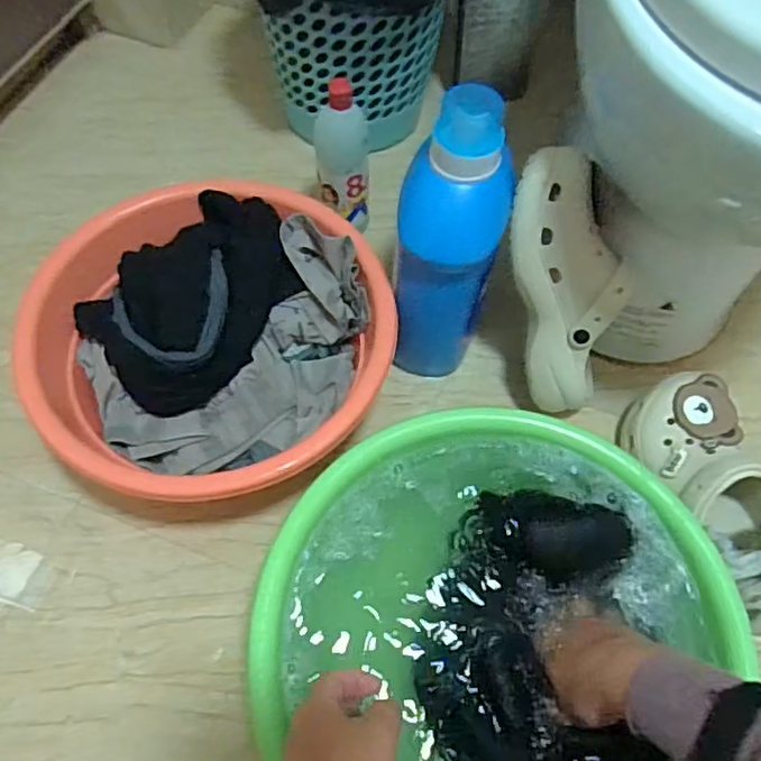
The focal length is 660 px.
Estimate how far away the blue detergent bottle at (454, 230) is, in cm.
63.3
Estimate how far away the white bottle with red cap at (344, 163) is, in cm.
74.9
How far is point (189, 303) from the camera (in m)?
0.632
